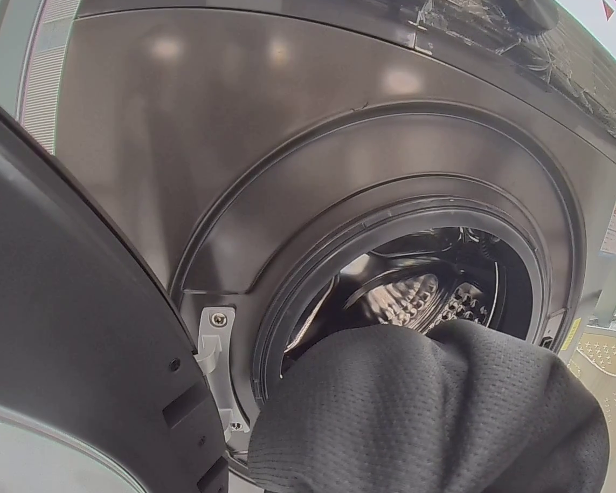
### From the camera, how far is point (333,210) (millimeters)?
178

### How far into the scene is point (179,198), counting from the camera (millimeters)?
159

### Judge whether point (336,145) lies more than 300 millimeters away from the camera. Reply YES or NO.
NO

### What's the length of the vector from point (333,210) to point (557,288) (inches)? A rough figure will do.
11

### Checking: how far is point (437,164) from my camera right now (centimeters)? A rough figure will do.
17

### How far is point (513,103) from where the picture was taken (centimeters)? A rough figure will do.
16

